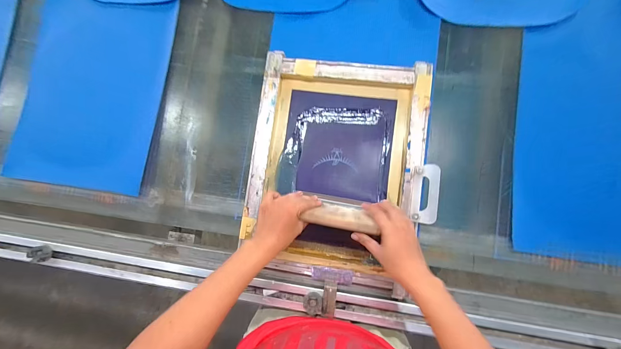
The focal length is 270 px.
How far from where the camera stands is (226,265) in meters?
0.423

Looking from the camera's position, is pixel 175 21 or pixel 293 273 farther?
pixel 175 21

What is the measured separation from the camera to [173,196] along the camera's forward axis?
653mm

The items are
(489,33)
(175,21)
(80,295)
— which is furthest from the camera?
(80,295)

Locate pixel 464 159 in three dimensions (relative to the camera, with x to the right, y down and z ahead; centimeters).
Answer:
(32.9, -3.2, 58.5)

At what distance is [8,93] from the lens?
0.721 m

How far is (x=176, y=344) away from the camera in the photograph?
34.3cm

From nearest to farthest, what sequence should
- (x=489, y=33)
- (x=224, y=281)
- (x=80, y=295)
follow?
1. (x=224, y=281)
2. (x=489, y=33)
3. (x=80, y=295)

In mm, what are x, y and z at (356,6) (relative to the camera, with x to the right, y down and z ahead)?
(109, -401, 653)

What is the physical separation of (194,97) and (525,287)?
1.440 metres

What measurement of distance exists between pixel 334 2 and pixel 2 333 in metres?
2.180

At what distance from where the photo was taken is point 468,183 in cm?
58.6

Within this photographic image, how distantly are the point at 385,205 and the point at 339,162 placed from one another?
6.15 inches

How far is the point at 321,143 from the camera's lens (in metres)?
0.628

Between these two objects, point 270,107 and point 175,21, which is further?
point 175,21

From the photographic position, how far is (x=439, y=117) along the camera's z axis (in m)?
0.604

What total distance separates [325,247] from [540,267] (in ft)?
1.429

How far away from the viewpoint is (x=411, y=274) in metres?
0.428

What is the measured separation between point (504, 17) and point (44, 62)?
116.8cm

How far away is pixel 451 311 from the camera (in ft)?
1.262

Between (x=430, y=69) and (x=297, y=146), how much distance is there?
336 millimetres

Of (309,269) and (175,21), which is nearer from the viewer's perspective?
(309,269)

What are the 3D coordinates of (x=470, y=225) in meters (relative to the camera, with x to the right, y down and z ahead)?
(0.340, 0.107, 0.579)
